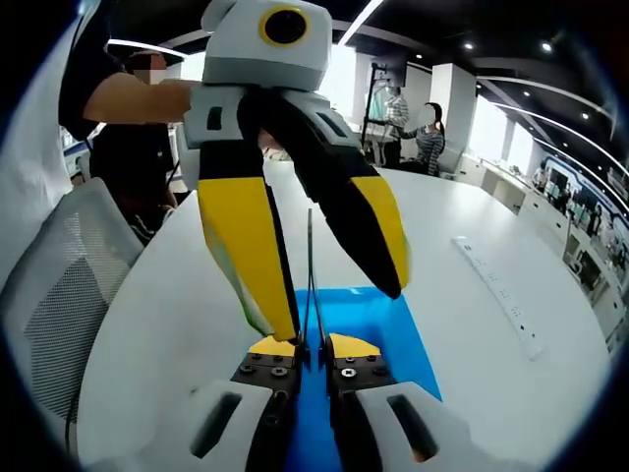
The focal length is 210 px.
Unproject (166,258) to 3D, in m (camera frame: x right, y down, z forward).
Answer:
(-0.225, 0.027, 0.253)

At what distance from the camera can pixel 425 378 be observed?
11.4cm

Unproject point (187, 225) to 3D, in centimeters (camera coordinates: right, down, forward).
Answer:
(-23.4, -2.7, 32.5)

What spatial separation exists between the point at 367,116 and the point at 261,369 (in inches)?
76.25

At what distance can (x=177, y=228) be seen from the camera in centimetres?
31.4

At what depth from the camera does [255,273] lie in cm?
5.6

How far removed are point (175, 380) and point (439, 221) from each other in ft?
1.755

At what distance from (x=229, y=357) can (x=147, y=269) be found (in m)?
0.189

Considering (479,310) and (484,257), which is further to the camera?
(484,257)

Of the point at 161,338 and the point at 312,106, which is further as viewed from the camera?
the point at 161,338

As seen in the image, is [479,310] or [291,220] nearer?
[479,310]

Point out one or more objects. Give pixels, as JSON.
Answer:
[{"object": "thin metal tweezers", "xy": [310, 266]}]

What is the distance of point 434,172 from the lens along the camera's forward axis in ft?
5.977

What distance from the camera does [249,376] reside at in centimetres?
6.4

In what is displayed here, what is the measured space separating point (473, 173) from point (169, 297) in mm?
3393

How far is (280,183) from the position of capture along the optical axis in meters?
0.503

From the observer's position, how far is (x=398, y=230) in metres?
0.075

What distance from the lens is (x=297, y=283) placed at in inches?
9.70
